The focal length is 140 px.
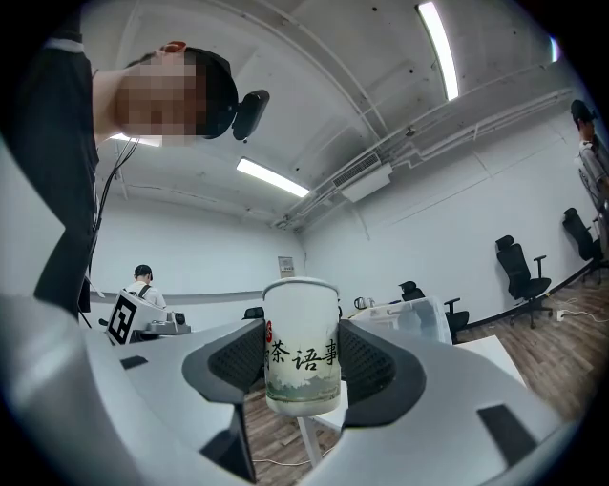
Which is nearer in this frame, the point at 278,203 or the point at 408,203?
the point at 408,203

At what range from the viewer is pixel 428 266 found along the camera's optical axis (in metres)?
1.963

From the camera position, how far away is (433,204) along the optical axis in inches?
77.38

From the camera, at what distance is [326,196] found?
9.623ft

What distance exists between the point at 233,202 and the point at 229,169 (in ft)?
2.002

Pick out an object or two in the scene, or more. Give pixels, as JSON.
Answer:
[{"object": "cup", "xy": [303, 353]}]

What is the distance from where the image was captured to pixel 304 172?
104.16 inches

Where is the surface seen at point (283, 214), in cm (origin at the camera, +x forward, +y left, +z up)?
(294.9, 42.6, 58.6)

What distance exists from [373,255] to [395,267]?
1.546 feet

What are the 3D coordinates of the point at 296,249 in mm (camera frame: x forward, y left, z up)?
(3759, 213, -164)

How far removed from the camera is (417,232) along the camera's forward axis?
84.53 inches

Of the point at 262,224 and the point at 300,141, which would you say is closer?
the point at 300,141

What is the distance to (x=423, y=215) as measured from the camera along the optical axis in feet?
6.877

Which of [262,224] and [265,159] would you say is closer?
[265,159]

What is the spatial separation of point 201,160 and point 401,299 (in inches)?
156.37

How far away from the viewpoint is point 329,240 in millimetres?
3417

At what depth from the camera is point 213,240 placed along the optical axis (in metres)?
2.309

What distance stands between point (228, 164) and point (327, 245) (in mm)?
2633
